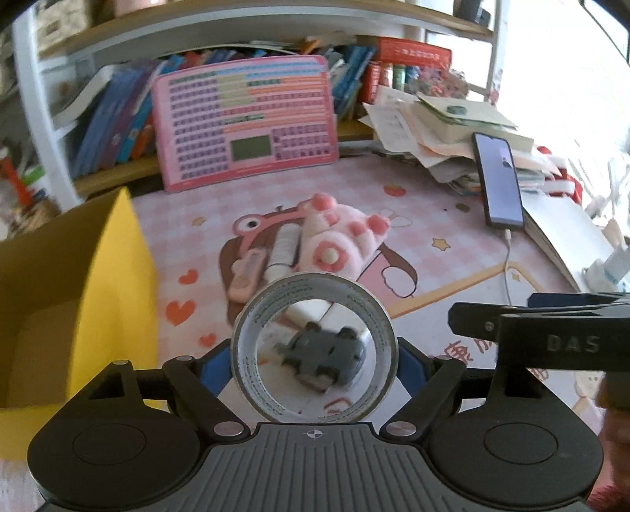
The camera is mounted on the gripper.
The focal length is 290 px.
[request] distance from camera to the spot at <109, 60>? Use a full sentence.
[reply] Seen from the camera, the spot at <109, 60> lies at a depth of 42.9 centimeters.
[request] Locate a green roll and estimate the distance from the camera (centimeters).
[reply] I'd need a view that shows the green roll, and this one doesn't.
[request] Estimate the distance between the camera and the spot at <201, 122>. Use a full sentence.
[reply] Along the camera's viewing axis, the spot at <201, 122> is 41.9 centimeters out.
